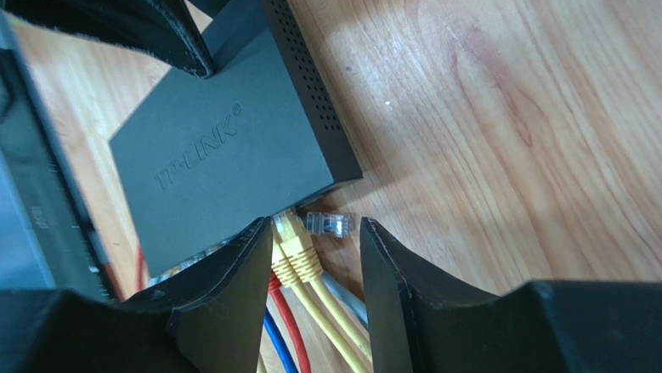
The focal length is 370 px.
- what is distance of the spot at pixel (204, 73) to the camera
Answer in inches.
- About 7.0 in.
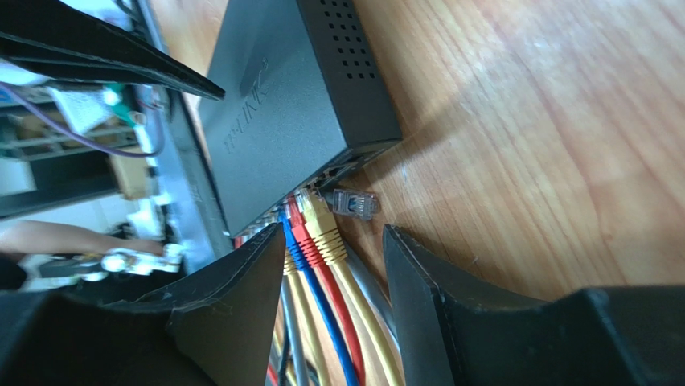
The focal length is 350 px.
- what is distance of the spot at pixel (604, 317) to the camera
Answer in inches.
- About 1.3 in.
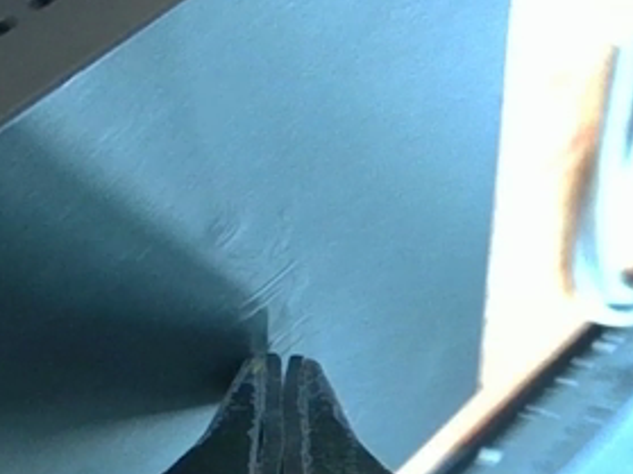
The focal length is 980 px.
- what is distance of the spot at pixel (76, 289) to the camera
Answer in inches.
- About 4.4 in.
